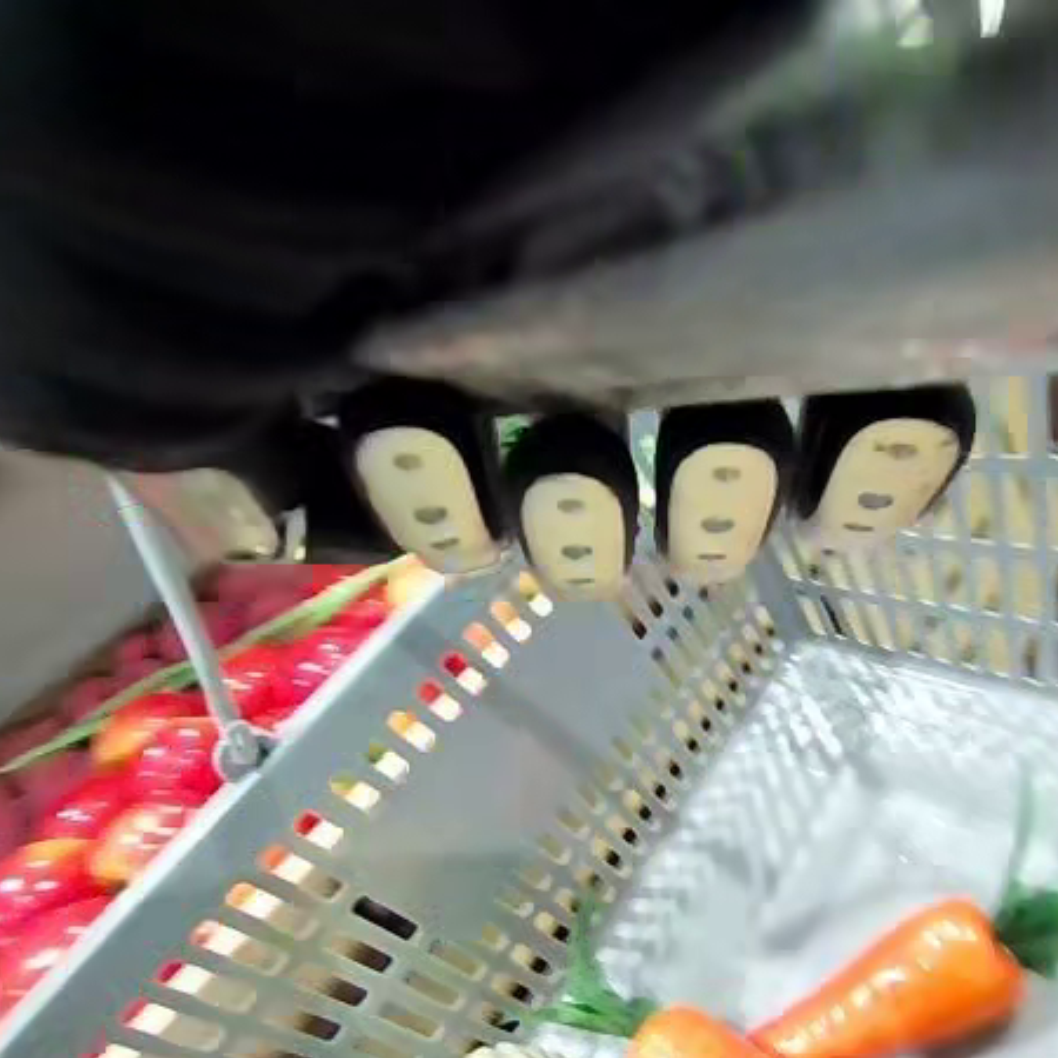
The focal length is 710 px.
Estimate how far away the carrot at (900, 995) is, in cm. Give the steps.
Real size ~ 8.5 cm
Edge pixels: (777, 1057), (1000, 946)
Apparent size = sqrt((1000 - 777)**2 + (1057 - 946)**2) = 249 px
Depth = focal length * real size / apparent size = 710 * 8.5 / 249 = 24.2 cm
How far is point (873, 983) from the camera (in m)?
0.24
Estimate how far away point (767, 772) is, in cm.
34.0
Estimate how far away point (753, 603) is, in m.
0.36
